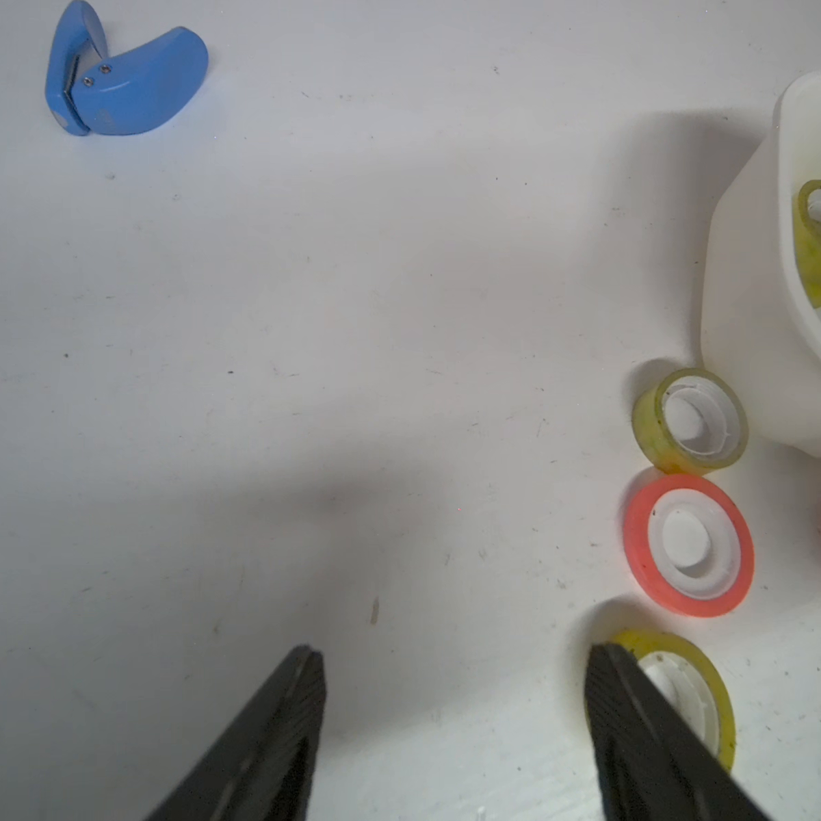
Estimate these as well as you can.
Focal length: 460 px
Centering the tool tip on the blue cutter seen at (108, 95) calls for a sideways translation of 14.7 centimetres to the left.
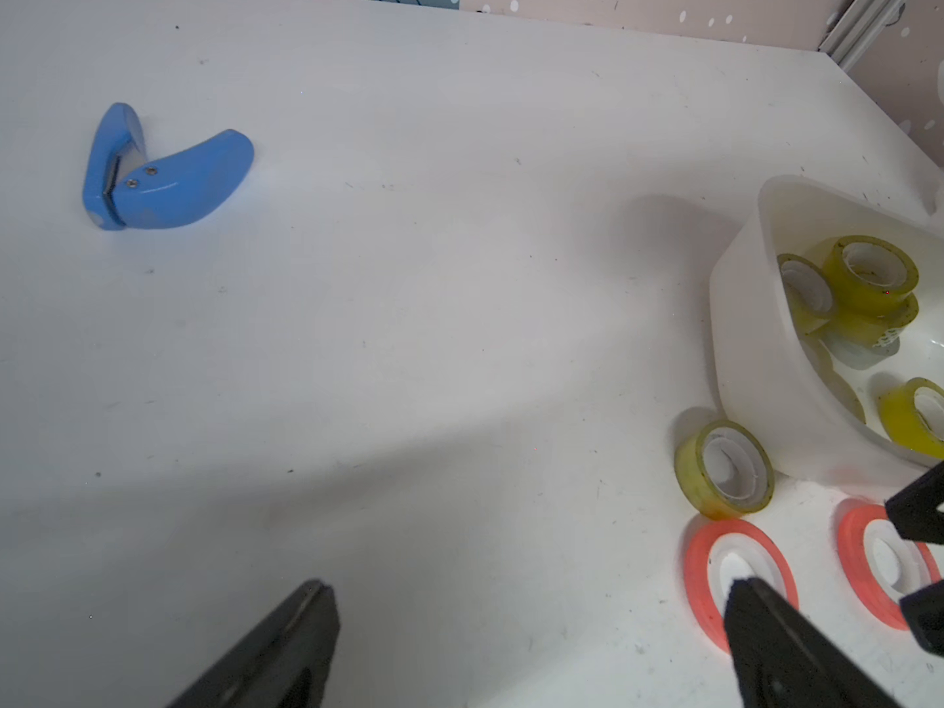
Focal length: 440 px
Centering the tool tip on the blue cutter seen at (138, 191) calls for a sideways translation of 16.3 centimetres to the left.
